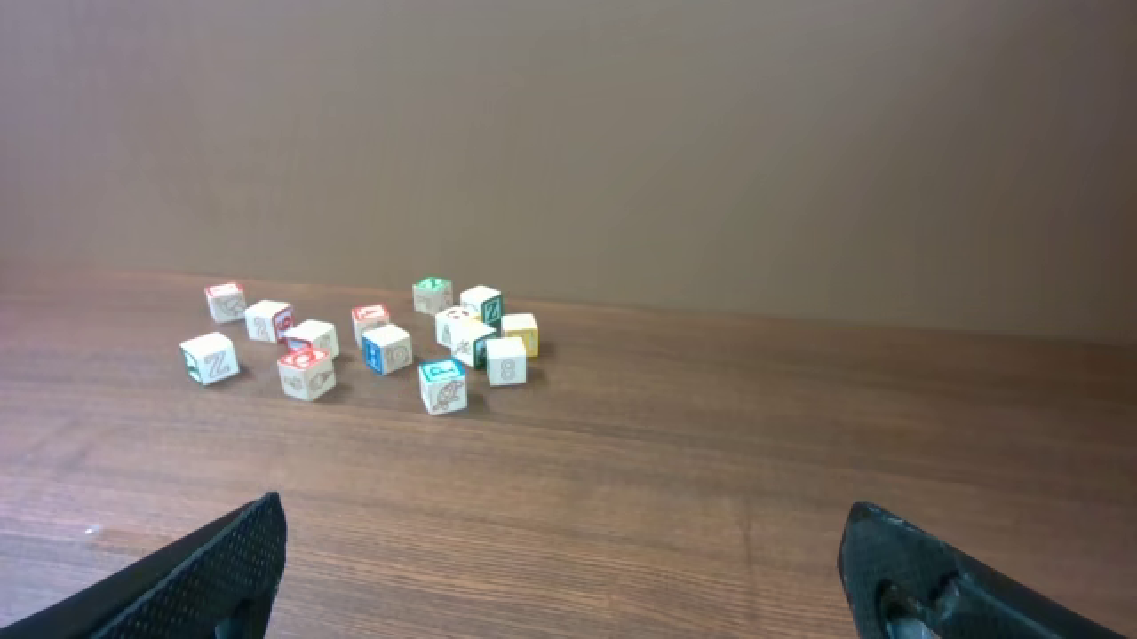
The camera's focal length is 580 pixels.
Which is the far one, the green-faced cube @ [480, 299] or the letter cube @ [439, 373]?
In terms of distance to the camera, between the green-faced cube @ [480, 299] and the letter cube @ [439, 373] the larger belongs to the green-faced cube.
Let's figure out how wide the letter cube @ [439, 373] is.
Measured across, the letter cube @ [439, 373] comes to 32 mm.
